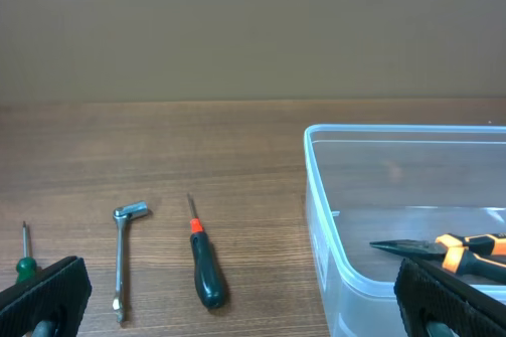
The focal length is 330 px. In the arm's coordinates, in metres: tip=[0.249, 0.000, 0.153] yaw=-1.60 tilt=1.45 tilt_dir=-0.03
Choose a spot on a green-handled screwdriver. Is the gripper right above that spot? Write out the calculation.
Green-handled screwdriver: pixel (26, 266)
Where the gripper would land: below the image
Error right in the image ≈ -0.192 m
Error up in the image ≈ 0.123 m
Image right, in the arm's axes = (cos(yaw), sin(yaw)) = (cos(-1.60), sin(-1.60)) = (-0.029, -1.000)
Image up, in the arm's axes = (-sin(yaw), cos(yaw)) = (1.000, -0.029)
Move = error right · image right + error up · image up = -0.192 · (-0.029, -1.000) + 0.123 · (1.000, -0.029) = (0.129, 0.188) m
Target = tip + move = (0.249, 0.000) + (0.129, 0.188) = (0.378, 0.188) m
Length of the move = √(0.129² + 0.188²) = 0.228 m
Lined up (within 0.02 m)? 0.228 ≥ 0.02, so no
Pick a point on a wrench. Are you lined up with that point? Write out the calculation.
Wrench: pixel (131, 211)
Where the gripper would land: below the image
Error right in the image ≈ -0.122 m
Error up in the image ≈ 0.200 m
Image right, in the arm's axes = (cos(yaw), sin(yaw)) = (cos(-1.60), sin(-1.60)) = (-0.029, -1.000)
Image up, in the arm's axes = (-sin(yaw), cos(yaw)) = (1.000, -0.029)
Move = error right · image right + error up · image up = -0.122 · (-0.029, -1.000) + 0.200 · (1.000, -0.029) = (0.204, 0.116) m
Target = tip + move = (0.249, 0.000) + (0.204, 0.116) = (0.453, 0.116) m
Length of the move = √(0.204² + 0.116²) = 0.235 m
Lined up (within 0.02 m)? 0.235 ≥ 0.02, so no
